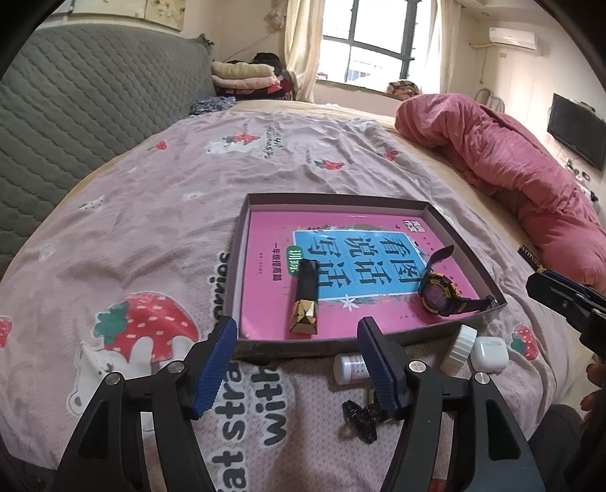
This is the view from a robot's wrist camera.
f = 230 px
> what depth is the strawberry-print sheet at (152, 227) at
11 inches
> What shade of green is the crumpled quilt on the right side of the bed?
It's pink, not green
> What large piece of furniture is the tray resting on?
A bed
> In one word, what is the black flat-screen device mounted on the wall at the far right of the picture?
Television
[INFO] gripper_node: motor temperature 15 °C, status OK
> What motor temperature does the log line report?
15 °C
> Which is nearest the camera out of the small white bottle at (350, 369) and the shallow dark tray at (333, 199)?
The small white bottle
